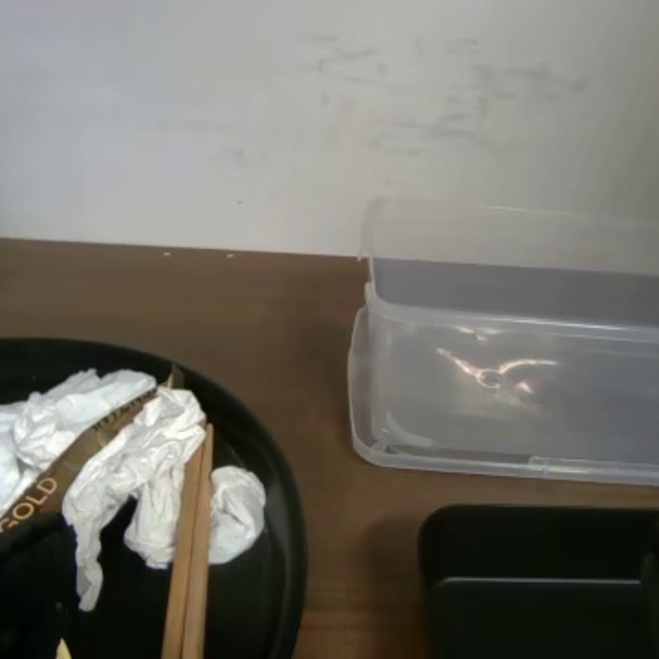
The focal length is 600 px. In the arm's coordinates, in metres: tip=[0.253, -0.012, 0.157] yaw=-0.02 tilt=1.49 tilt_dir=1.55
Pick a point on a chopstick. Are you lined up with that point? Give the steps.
Chopstick: at (187, 592)
Going straight down, the gripper lands: below the picture
Offset right in the picture ~ -0.063 m
Offset up in the picture ~ 0.097 m
Picture right, in the arm's axes = (cos(yaw), sin(yaw)) = (cos(-0.02), sin(-0.02)) = (1.000, -0.020)
Picture up, in the arm's axes = (-sin(yaw), cos(yaw)) = (0.020, 1.000)
Move = offset right * picture right + offset up * picture up = -0.063 * (1.000, -0.020) + 0.097 * (0.020, 1.000) = (-0.061, 0.098) m
New position = tip + move = (0.253, -0.012) + (-0.061, 0.098) = (0.192, 0.086) m
Distance to move = sqrt((-0.061)**2 + 0.098**2) = 0.115 m
Lined up (within 0.02 m)? 0.115 >= 0.02, so no
